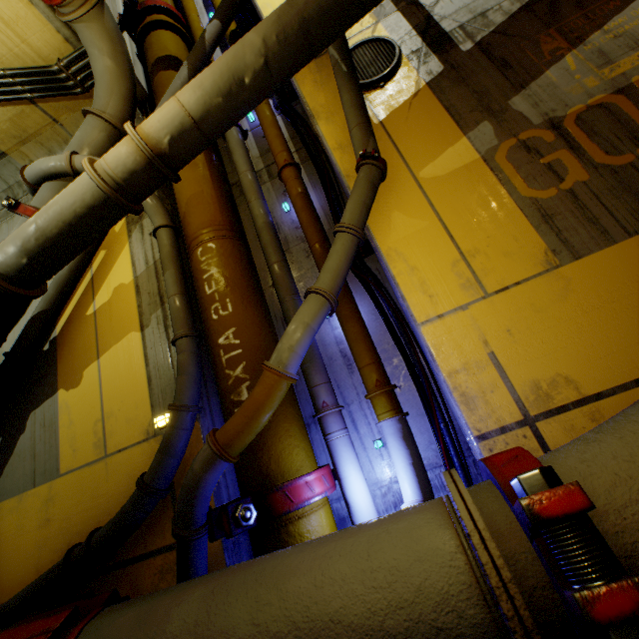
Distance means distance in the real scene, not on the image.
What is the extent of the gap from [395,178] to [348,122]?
78 cm

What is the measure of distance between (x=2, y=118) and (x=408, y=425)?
7.10m

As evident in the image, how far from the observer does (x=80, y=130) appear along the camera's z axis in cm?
422

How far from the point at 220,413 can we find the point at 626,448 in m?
3.48

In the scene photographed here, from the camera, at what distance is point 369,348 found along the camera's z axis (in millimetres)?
3113

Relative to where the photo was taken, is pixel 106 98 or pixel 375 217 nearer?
pixel 375 217

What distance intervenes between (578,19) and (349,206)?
328cm

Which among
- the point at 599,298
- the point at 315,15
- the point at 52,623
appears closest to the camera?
the point at 52,623

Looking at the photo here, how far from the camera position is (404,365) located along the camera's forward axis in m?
3.35

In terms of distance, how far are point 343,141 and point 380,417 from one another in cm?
321

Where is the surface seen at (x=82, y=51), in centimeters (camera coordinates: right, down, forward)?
(-322, -364, 434)

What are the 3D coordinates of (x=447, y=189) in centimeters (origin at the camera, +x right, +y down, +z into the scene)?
(132, -135, 330)

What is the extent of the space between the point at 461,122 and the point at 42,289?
496 cm

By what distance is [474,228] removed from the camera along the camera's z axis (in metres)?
3.10

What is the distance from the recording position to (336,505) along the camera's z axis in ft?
10.4

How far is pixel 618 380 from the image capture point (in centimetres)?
244

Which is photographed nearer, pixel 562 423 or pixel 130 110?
pixel 562 423

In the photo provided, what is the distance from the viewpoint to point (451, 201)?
3.25 m

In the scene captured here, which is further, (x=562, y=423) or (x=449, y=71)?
(x=449, y=71)

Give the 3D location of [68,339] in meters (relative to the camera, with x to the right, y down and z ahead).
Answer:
(-3.32, 0.27, 4.23)

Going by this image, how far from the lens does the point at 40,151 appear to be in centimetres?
530

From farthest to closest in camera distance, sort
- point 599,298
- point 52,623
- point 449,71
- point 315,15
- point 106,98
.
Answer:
point 106,98 > point 449,71 > point 315,15 > point 599,298 > point 52,623

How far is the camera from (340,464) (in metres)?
2.87
